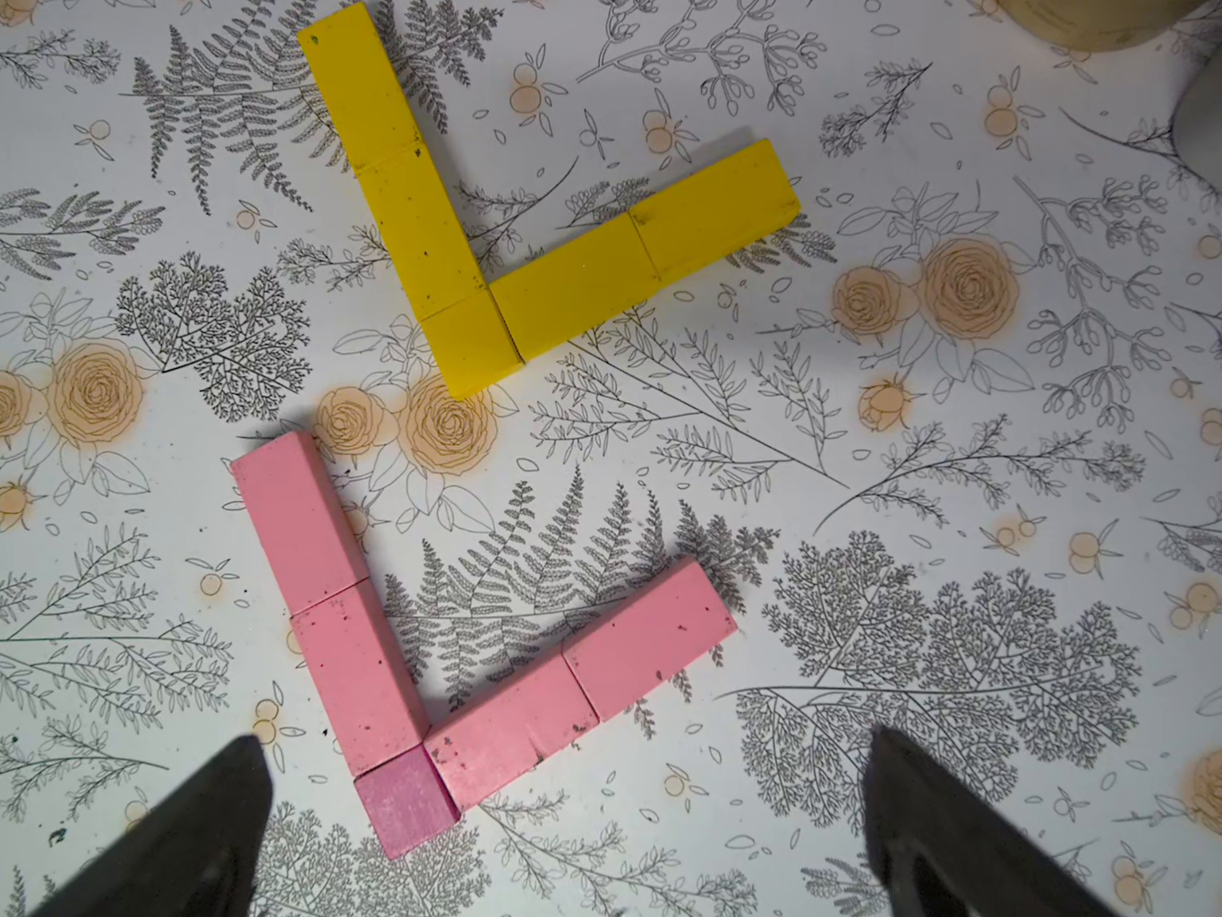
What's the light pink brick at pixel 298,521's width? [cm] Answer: 3.3
